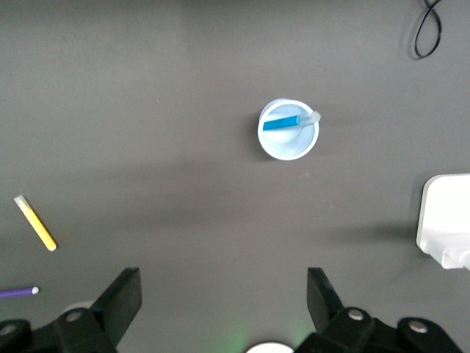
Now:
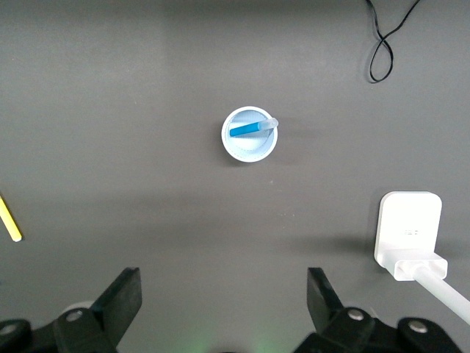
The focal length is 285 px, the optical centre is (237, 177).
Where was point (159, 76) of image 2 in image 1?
[181, 70]
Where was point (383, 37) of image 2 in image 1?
[431, 6]
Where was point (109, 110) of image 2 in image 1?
[130, 112]
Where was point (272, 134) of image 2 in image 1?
[311, 127]
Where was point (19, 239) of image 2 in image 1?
[54, 248]
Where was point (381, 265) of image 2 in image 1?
[425, 252]
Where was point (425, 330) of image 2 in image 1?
on the gripper
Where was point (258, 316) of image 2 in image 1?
[297, 306]
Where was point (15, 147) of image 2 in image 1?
[38, 157]
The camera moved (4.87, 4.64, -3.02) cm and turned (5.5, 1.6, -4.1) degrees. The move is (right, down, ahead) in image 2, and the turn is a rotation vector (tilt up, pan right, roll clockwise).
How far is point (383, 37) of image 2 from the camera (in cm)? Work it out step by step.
In image 1: (431, 6)
Lens distortion: small
With the camera's turn undone = (431, 6) rotated by (-5.5, -1.6, 4.1) degrees = (421, 57)
Shift in x = 421 − 383 = 38 px
Pixels from centre = 421 − 237 = 184 px
Depth = (focal length × move right − pixels from centre × move ahead) ÷ shift = (285 × 4.87 − 184 × (-3.02)) ÷ 38 = (1387.95 − (-555.68)) ÷ 38 = 1943.63 ÷ 38 = 51.1 cm
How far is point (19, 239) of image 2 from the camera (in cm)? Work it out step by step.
In image 1: (54, 248)
Lens distortion: small
With the camera's turn undone = (54, 248) rotated by (-5.5, -1.6, 4.1) degrees = (31, 265)
Shift in y = 265 − 239 = 26 px
Pixels from centre = 265 − 177 = 88 px
Depth = (focal length × move down − pixels from centre × move ahead) ÷ shift = (285 × 4.64 − 88 × (-3.02)) ÷ 26 = (1322.4 − (-265.76)) ÷ 26 = 1588.16 ÷ 26 = 61.1 cm
